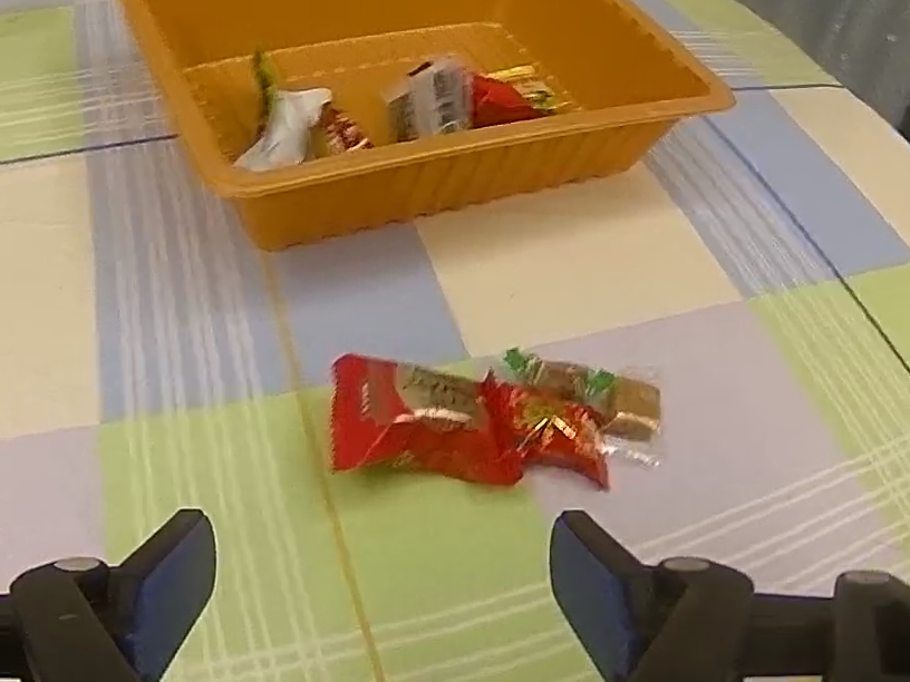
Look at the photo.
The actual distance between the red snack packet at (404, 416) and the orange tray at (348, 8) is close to 30 cm.
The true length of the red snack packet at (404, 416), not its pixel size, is 6 cm.
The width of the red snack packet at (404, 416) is 3 cm.
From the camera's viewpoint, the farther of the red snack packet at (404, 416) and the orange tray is the orange tray.
